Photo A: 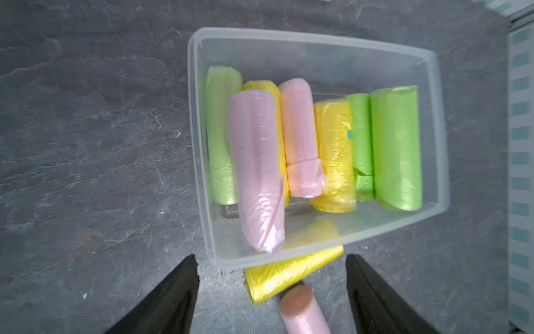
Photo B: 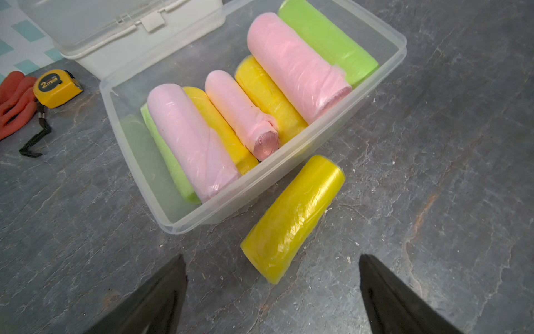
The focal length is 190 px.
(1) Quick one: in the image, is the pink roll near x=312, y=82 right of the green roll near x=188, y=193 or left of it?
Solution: right
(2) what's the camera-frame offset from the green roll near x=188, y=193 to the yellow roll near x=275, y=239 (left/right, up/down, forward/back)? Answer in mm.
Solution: right by 95 millimetres, down by 37 millimetres, back by 25 millimetres
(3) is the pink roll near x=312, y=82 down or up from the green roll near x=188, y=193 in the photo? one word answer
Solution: up
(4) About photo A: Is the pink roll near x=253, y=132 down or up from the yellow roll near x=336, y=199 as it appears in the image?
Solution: up
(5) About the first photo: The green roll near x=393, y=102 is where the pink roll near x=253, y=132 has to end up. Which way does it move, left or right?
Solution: right
